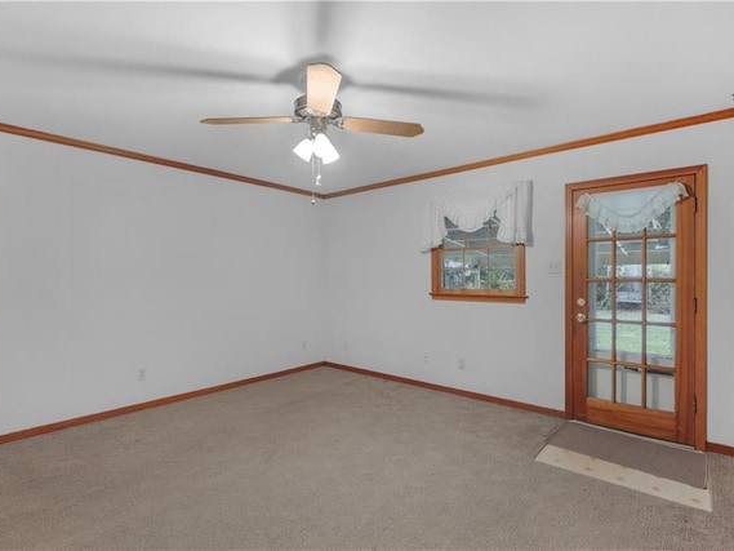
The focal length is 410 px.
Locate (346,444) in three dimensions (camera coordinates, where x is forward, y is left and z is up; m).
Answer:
(2.97, 0.15, -1.23)

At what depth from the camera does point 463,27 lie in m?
1.81

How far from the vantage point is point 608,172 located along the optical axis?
3228 millimetres

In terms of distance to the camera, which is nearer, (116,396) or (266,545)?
(266,545)

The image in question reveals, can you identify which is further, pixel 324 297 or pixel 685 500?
pixel 324 297

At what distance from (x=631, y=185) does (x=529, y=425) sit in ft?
6.75

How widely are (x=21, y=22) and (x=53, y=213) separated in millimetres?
1876

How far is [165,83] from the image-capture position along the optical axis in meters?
2.34

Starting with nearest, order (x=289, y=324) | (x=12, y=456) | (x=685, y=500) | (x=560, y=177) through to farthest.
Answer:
(x=685, y=500) → (x=12, y=456) → (x=560, y=177) → (x=289, y=324)

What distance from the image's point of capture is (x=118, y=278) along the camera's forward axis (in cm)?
364

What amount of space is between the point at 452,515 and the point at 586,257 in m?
2.32

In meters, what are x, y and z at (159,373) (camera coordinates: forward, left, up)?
(3.89, 1.97, -0.93)

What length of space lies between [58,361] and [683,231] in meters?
4.87

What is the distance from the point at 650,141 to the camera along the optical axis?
303cm

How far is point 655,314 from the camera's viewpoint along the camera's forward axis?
10.0 ft

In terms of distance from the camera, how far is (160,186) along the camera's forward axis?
3.89m

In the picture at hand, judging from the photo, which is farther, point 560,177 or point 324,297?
point 324,297

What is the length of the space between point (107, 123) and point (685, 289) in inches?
170

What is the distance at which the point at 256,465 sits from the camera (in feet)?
8.74

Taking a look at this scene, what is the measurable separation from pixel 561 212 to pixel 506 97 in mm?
1383

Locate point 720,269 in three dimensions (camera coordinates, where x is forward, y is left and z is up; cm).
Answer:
(276, -243, 4)

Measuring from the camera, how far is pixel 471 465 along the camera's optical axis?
2637 mm

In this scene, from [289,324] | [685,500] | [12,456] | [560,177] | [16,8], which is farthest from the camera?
[289,324]
